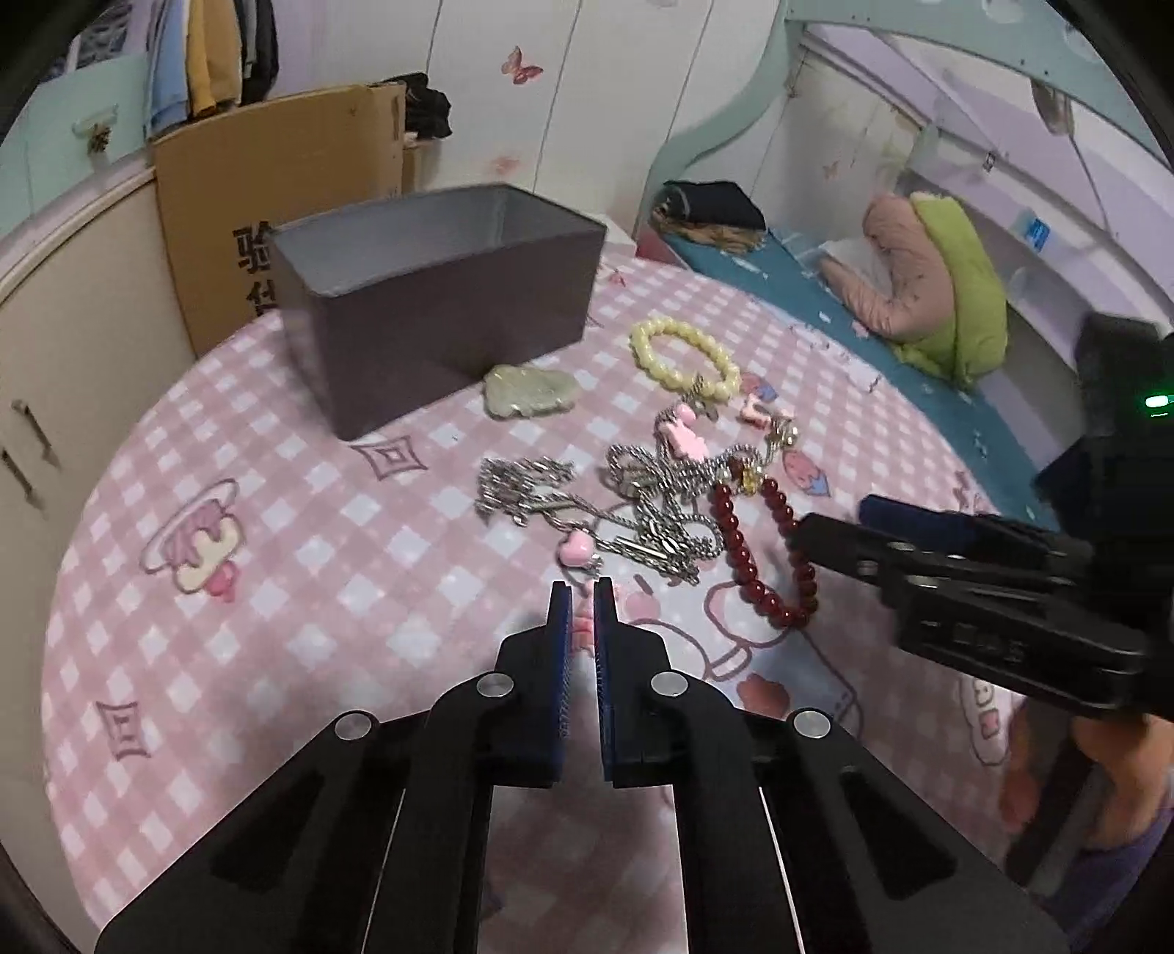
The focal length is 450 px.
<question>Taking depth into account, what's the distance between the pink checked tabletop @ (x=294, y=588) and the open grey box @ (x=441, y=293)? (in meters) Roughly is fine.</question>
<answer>Approximately 0.12 meters.</answer>
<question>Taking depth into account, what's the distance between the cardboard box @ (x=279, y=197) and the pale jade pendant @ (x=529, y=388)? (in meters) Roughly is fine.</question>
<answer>Approximately 0.72 meters.</answer>
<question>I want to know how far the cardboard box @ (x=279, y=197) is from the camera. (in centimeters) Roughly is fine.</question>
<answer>Around 51 centimeters.</answer>
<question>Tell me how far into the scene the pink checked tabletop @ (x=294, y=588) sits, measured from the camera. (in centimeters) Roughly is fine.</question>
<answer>13 centimeters.</answer>
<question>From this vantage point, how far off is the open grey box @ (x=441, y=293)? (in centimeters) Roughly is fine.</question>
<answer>15 centimeters or so.</answer>
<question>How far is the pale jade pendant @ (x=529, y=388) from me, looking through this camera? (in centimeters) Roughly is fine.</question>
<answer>It's about 20 centimeters away.</answer>
